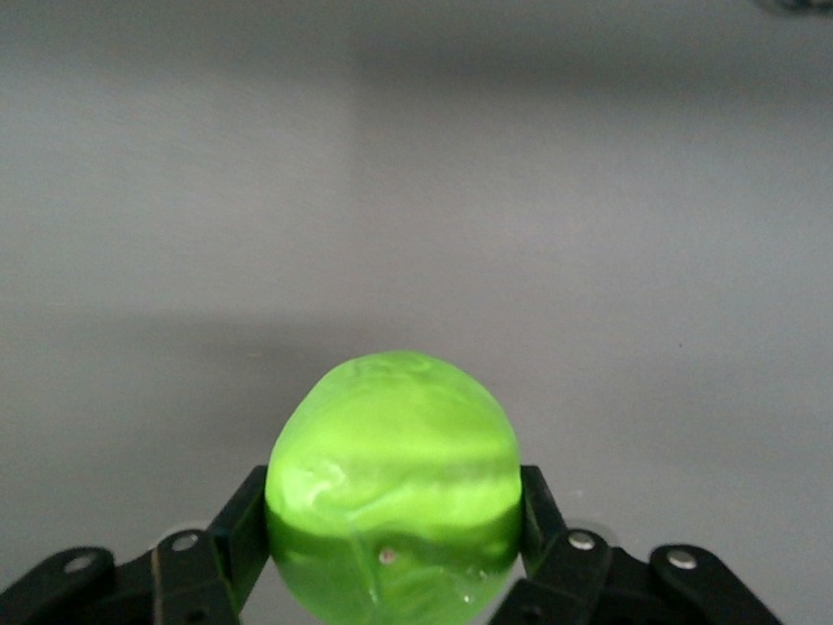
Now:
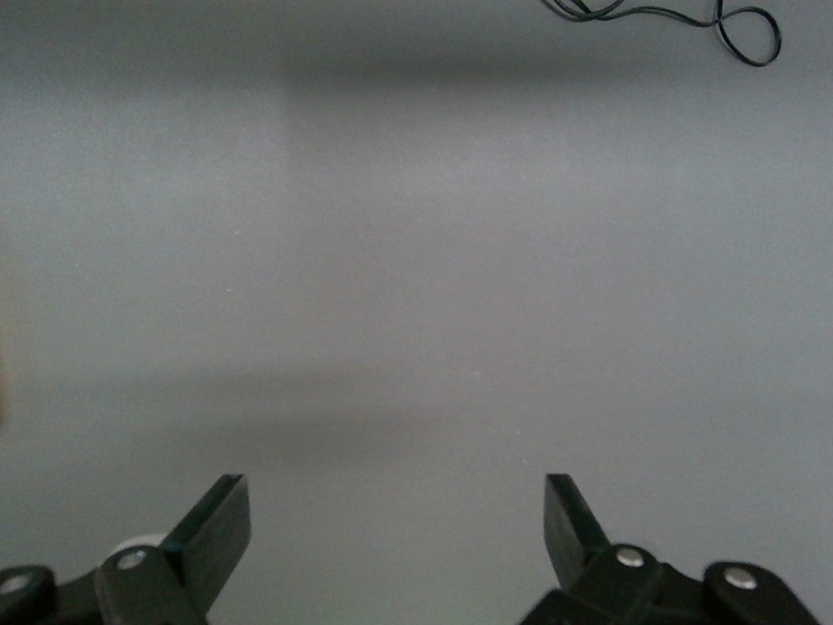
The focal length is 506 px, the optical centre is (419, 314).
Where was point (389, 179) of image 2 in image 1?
[495, 222]
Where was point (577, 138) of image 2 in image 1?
[764, 185]
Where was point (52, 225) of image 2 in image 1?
[36, 252]
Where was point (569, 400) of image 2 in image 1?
[706, 536]
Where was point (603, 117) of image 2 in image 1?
[806, 158]
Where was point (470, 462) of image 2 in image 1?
hidden
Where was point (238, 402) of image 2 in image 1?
hidden
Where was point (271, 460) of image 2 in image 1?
hidden
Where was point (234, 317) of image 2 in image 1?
[267, 391]
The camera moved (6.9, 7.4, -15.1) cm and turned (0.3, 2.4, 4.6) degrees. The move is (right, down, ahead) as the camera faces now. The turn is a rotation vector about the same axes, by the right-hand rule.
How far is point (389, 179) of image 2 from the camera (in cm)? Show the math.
Match in image 1: (495, 222)
Lens distortion: small
With the camera's turn undone = (495, 222) rotated by (-0.3, -2.4, -4.6) degrees = (466, 220)
Parallax in x = 466 - 389 = 77 px
Pixels from centre = 466 - 419 = 47 px
Depth = (focal length · move right - pixels from centre · move ahead) / parallax = (506 · 6.9 - 47 · (-15.1)) / 77 = (3491.4 - (-709.7)) / 77 = 4201.1 / 77 = 54.6 cm
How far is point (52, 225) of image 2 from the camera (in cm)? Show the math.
Match in image 1: (36, 252)
Lens distortion: small
With the camera's turn undone = (36, 252) rotated by (-0.3, -2.4, -4.6) degrees = (-2, 285)
Parallax in y = 285 - 225 = 60 px
Pixels from centre = 285 - 314 = -29 px
Depth = (focal length · move down - pixels from centre · move ahead) / parallax = (506 · 7.4 - (-29) · (-15.1)) / 60 = (3744.4 - 437.9) / 60 = 3306.5 / 60 = 55.1 cm
